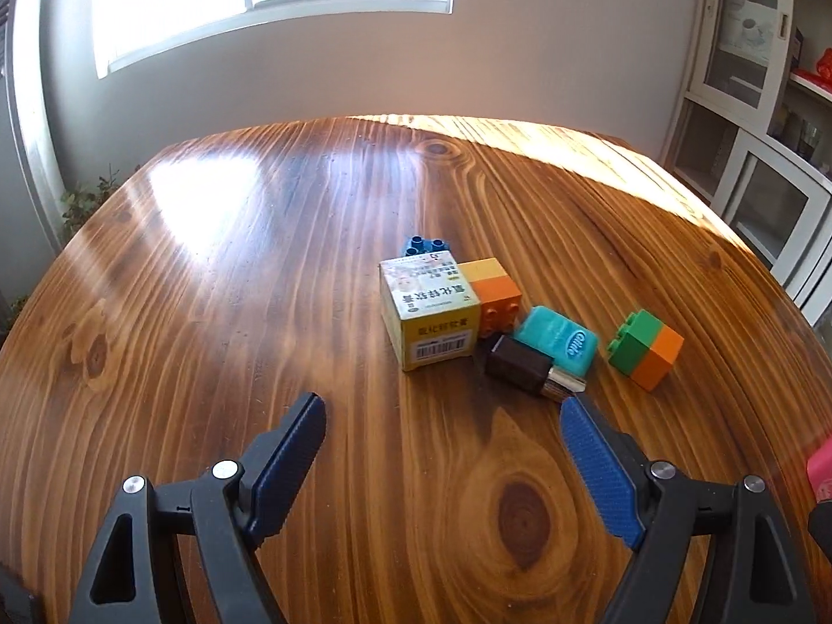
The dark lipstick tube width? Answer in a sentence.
A gripper closing on the dark lipstick tube needs an opening of about 0.024 metres.

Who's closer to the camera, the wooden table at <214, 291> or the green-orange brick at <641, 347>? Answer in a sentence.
Weighing the wooden table against the green-orange brick at <641, 347> for camera distance, the nearer is the green-orange brick.

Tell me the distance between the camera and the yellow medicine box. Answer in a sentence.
Measured from the camera, the yellow medicine box is 0.181 metres away.

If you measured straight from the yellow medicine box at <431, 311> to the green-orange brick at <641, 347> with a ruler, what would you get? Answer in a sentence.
As the crow flies, the yellow medicine box to the green-orange brick at <641, 347> is 0.131 metres.

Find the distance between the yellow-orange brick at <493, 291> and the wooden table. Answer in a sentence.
Taking depth into account, the yellow-orange brick at <493, 291> and the wooden table are 0.211 metres apart.

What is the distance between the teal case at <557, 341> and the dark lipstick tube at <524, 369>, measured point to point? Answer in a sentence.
The dark lipstick tube lies at a distance from the teal case of about 0.033 metres.

